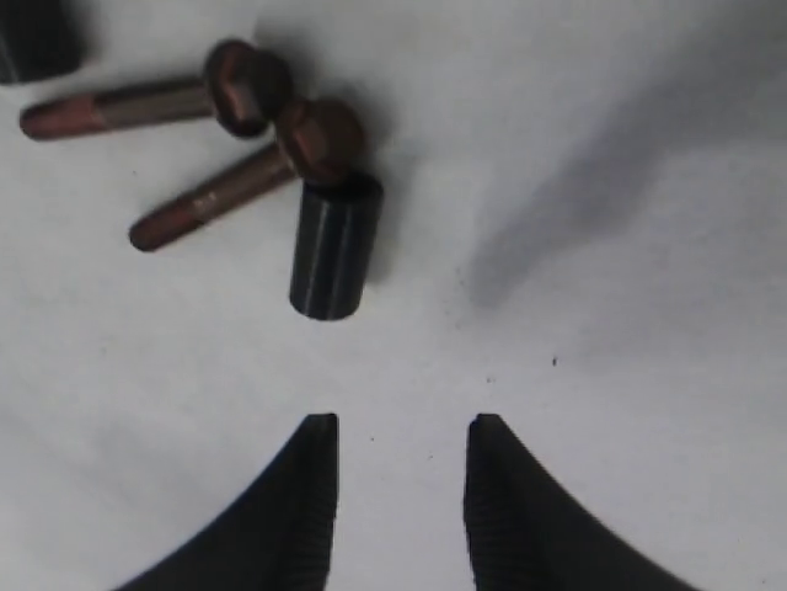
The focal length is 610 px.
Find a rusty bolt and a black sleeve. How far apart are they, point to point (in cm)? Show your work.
Rusty bolt: at (235, 184), depth ≈ 13.5 cm
Black sleeve: at (335, 246), depth ≈ 13.0 cm
Gap in the image plane ≈ 2.7 cm
Depth gap = 13.5 - 13.0 = 0.5 cm
Distance = sqrt(gap in the image plane^2 + depth gap^2) = sqrt(2.7^2 + 0.5^2) = 2.7 cm
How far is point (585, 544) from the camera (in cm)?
7.6
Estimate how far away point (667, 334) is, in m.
0.14
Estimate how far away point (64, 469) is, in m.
0.25
